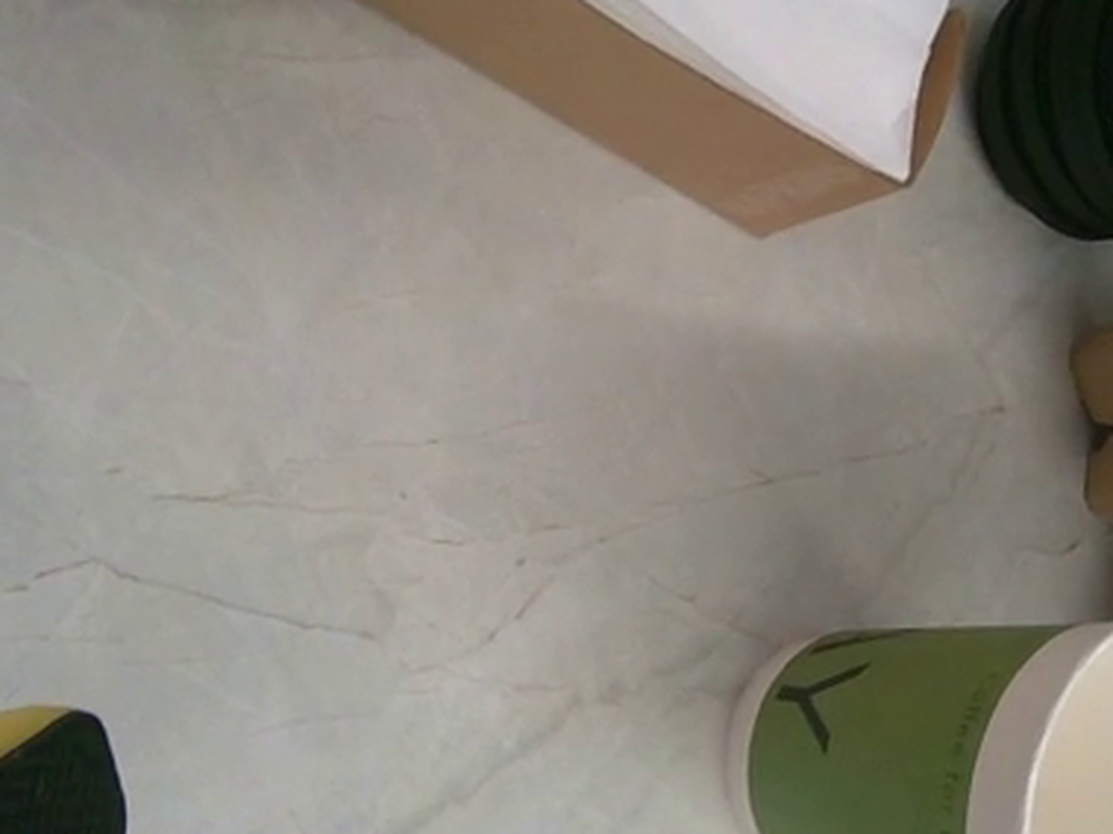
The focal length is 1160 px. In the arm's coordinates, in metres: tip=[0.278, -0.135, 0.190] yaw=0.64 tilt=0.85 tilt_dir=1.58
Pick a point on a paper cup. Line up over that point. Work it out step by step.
Paper cup: pixel (1020, 797)
Spot straight below the gripper: (201, 647)
Gap right in the picture ≈ 0.115 m
Gap up in the picture ≈ -0.025 m
Picture right, in the arm's axes = (cos(yaw), sin(yaw)) = (cos(0.64), sin(0.64)) = (0.802, 0.597)
Picture up, in the arm's axes = (-sin(yaw), cos(yaw)) = (-0.597, 0.802)
Move = gap right * picture right + gap up * picture up = 0.115 * (0.802, 0.597) + (-0.025) * (-0.597, 0.802) = (0.107, 0.049) m
New position = tip + move = (0.278, -0.135) + (0.107, 0.049) = (0.385, -0.086) m
Length of the move = sqrt(0.107^2 + 0.049^2) = 0.118 m
Already lined up (within 0.02 m)? 0.118 >= 0.02, so no
